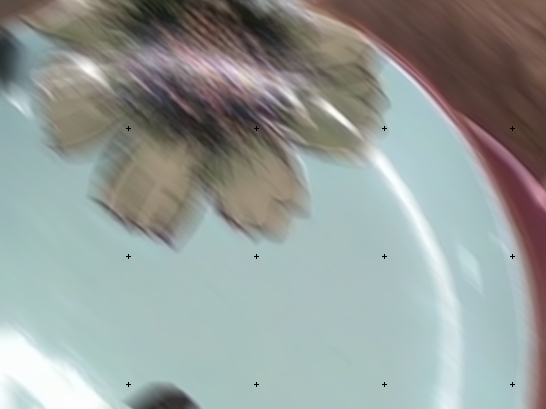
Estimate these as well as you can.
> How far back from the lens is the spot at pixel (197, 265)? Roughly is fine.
23 centimeters
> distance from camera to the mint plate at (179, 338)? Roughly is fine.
23 centimeters
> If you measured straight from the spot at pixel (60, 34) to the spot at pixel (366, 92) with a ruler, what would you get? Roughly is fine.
9 centimeters
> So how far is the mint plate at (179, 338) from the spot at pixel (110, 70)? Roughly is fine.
8 centimeters
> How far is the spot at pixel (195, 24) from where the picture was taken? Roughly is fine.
22 centimeters
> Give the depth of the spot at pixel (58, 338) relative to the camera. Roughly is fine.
24 centimeters
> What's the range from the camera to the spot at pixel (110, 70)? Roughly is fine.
23 centimeters
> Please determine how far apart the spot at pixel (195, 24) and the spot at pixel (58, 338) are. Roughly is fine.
10 centimeters
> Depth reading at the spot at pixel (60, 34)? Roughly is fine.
23 centimeters
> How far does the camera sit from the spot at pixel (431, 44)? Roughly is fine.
27 centimeters
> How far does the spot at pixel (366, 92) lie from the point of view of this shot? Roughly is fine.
21 centimeters
